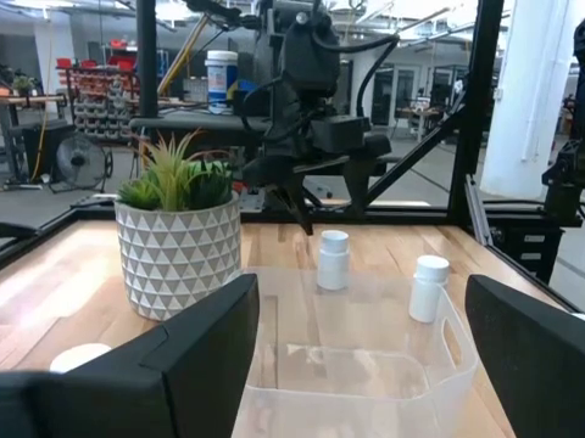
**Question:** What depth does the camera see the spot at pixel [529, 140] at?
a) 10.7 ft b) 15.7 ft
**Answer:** a)

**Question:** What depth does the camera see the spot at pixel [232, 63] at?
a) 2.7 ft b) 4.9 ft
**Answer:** b)

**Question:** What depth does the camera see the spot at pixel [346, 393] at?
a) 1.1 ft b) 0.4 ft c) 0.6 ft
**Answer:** a)

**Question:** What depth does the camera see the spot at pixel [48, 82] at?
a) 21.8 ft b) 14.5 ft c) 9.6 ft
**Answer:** b)

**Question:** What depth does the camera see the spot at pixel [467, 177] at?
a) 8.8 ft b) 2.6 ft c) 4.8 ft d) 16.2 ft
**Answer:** b)

